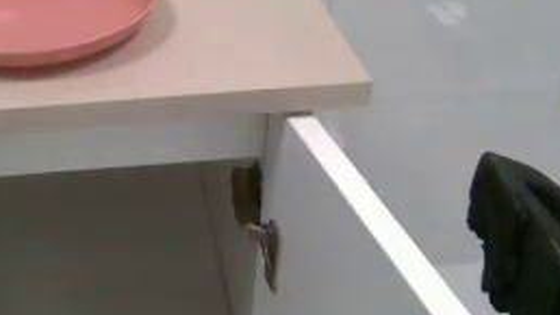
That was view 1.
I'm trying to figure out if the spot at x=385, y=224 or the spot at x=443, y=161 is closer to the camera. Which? spot at x=385, y=224
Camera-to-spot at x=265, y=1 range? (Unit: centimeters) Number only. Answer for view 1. 52.0
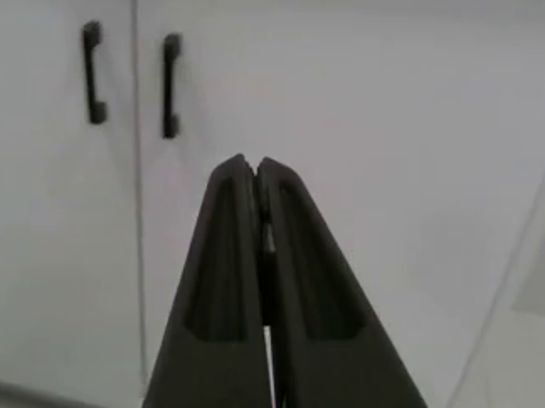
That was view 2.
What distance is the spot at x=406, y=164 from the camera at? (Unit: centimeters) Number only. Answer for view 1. 133.8
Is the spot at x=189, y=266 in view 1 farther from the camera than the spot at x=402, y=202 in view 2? Yes
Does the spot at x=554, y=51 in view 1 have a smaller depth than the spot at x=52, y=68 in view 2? No
